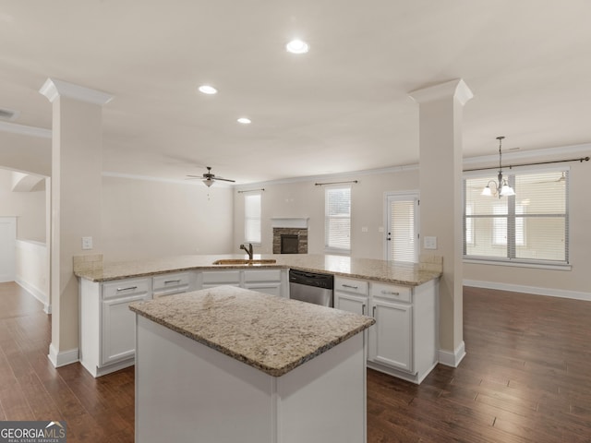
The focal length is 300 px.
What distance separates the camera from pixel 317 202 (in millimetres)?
8320

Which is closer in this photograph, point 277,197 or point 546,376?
point 546,376

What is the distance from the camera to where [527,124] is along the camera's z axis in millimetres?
3951

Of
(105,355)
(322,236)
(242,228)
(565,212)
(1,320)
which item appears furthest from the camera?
(242,228)

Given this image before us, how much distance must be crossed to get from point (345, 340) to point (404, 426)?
50.4 inches

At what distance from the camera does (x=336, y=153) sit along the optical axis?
5629mm

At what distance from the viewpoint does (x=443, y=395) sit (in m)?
2.38

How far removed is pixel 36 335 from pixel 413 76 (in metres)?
5.05

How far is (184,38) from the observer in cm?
208

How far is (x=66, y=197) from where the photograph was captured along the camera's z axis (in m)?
2.82

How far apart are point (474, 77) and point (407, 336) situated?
232 centimetres

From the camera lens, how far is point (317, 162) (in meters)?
6.48

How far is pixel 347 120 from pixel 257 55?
177 centimetres

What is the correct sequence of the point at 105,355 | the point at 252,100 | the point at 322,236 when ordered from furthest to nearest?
the point at 322,236
the point at 252,100
the point at 105,355

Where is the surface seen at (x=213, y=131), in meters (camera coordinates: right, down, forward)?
(-1.16, -1.27, 4.27)

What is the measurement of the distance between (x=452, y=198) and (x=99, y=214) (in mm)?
3390

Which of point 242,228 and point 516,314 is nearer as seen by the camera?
point 516,314

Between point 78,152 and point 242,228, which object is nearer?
point 78,152

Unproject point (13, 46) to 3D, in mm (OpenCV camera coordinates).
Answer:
(-2019, -1252, 2162)

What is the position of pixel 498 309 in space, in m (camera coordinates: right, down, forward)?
(3.10, 1.35, 4.62)

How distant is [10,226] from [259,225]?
6325 millimetres

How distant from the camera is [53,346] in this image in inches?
116

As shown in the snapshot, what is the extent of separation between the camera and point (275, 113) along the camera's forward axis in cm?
357
